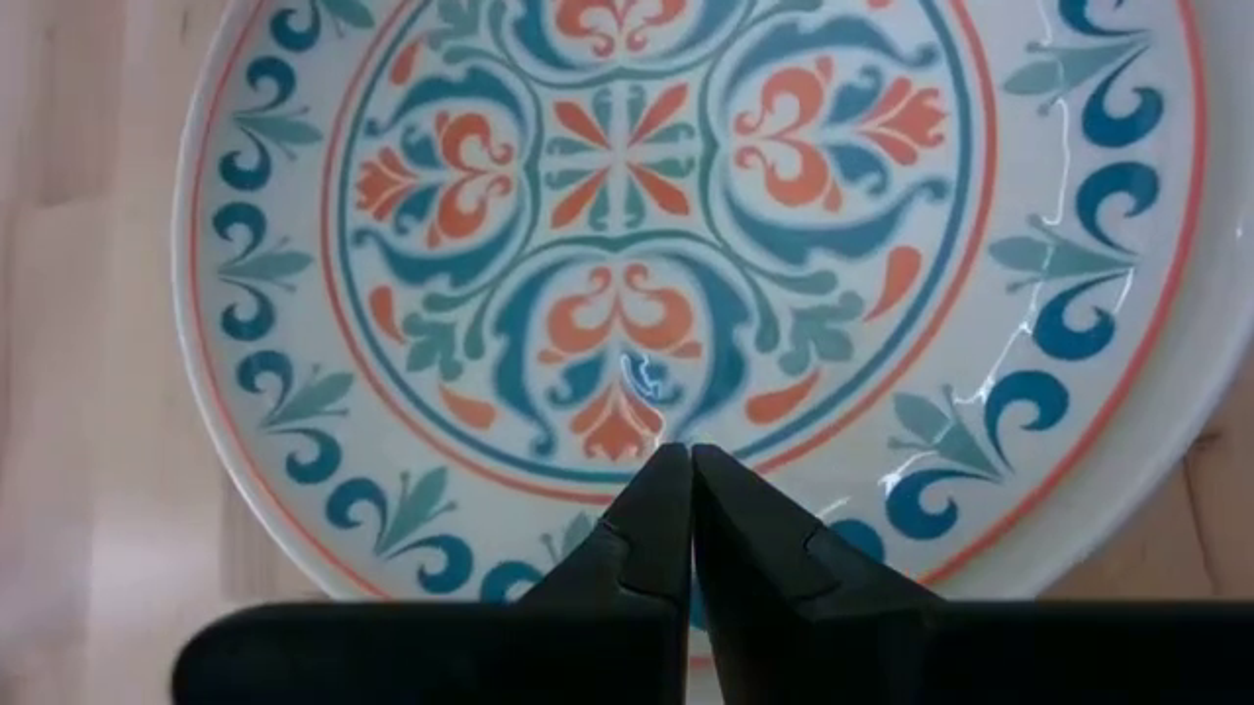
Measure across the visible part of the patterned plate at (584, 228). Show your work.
Actual size: about 19.2 cm
Opposite edges: (179, 299), (1172, 299)
Apparent size = 1172 - 179 = 993 px
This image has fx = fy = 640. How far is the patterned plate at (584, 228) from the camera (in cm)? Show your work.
Depth = focal length * actual size / apparent size = 640 * 19.2 / 993 = 12.4 cm
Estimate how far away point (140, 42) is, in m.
0.21
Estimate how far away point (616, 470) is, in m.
0.12
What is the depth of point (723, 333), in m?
0.12
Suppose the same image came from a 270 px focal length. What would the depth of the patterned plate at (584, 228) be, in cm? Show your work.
Depth = focal length * actual size / apparent size = 270 * 19.2 / 993 = 5.2 cm
